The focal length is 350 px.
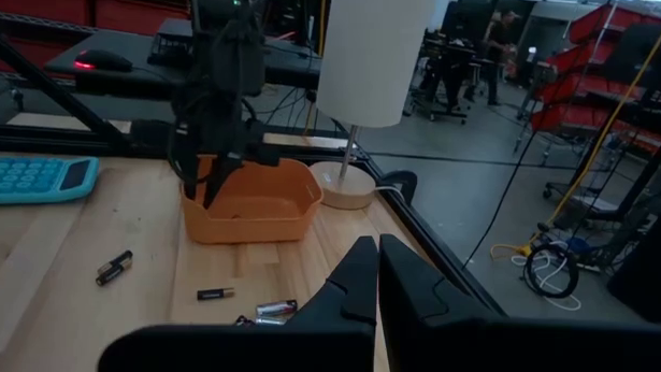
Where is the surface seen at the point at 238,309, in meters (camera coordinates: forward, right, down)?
(0.412, -0.109, 0.146)

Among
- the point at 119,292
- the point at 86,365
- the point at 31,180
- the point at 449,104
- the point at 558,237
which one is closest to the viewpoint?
the point at 86,365

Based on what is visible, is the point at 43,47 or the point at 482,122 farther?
the point at 482,122

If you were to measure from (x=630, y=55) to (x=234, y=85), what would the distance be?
3713 millimetres

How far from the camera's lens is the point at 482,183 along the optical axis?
3.136m

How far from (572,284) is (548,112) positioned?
2442 mm

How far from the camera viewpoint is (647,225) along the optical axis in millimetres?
2205

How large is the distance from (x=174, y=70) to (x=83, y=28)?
1668 millimetres

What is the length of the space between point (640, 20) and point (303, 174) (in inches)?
160.24

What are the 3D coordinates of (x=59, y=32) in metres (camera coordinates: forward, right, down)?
(2.086, -1.616, -0.914)

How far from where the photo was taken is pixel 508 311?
5.673 ft

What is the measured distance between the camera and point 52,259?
42.0 cm

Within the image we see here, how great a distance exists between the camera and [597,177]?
3251mm

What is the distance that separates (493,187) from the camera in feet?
10.140

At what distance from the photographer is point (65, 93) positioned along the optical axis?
1.926 feet

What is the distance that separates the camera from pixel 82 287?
39.4 centimetres

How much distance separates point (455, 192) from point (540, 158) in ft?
5.900

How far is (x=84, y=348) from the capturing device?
13.17 inches

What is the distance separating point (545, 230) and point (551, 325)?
2.521 m

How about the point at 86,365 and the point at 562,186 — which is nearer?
the point at 86,365

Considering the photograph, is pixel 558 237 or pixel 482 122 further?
pixel 482 122

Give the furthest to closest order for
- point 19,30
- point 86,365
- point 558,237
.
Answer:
1. point 558,237
2. point 19,30
3. point 86,365

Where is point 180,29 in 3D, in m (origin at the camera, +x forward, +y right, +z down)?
(1.068, -0.460, -0.478)
